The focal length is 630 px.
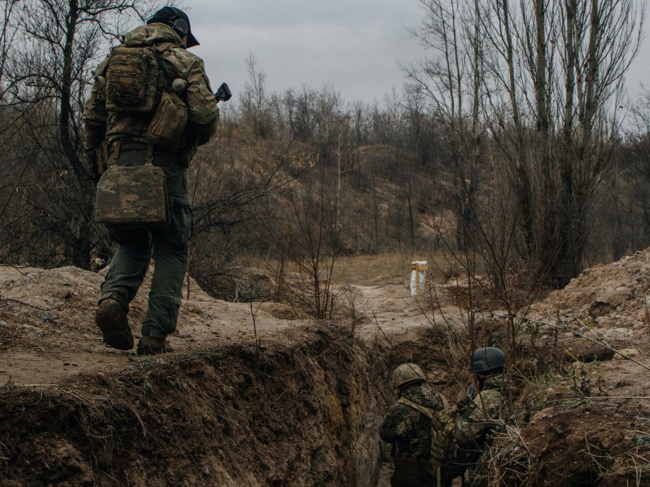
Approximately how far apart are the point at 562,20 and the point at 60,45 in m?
8.69

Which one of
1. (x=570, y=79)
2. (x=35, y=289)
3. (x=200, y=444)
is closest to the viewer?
(x=200, y=444)

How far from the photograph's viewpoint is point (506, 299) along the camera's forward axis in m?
4.08

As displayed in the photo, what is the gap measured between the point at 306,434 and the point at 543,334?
2.76m

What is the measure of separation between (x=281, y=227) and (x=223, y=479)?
5.80 m

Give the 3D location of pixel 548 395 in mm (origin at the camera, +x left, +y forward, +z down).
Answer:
(-1586, 4376, 1083)

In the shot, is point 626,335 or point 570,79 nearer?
point 626,335

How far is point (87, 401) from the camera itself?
2.57m

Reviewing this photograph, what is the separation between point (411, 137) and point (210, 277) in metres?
30.2

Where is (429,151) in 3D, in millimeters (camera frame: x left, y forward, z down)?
(-6178, 36683, -5409)

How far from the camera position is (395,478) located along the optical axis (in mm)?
6078

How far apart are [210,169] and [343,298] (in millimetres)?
3307

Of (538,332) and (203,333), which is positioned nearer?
(203,333)

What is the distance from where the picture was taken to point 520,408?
450 centimetres

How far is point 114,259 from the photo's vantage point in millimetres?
3720

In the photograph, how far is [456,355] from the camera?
15.5ft

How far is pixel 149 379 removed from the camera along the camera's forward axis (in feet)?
10.1

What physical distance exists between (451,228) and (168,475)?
485cm

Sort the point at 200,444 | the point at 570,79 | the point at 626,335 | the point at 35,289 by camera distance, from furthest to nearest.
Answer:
the point at 570,79
the point at 626,335
the point at 35,289
the point at 200,444

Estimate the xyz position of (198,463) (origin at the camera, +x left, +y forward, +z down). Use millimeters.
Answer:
(627, 3138, 1093)

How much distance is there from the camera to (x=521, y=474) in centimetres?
363

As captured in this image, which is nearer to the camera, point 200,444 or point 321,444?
point 200,444

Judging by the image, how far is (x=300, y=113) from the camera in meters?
35.1
